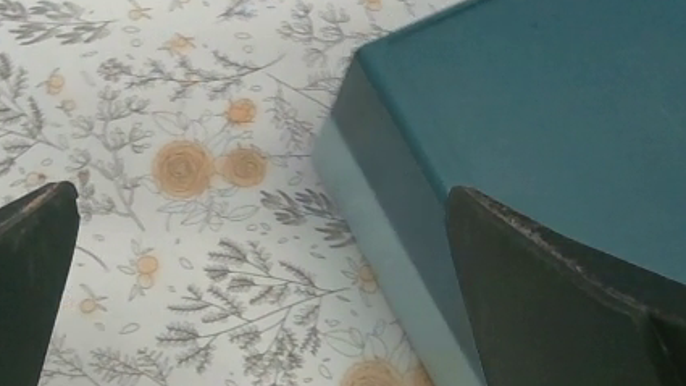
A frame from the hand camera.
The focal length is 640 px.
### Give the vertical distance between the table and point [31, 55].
0 millimeters

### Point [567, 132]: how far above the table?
159 millimeters

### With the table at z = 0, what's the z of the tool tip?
258 millimeters

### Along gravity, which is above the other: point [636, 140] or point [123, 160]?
Point [636, 140]

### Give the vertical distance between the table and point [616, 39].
159 millimeters

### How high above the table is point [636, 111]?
159 millimeters

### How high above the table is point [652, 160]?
159 millimeters

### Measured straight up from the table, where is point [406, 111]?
162 millimeters

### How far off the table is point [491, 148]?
159 millimeters

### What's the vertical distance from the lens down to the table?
404 millimeters

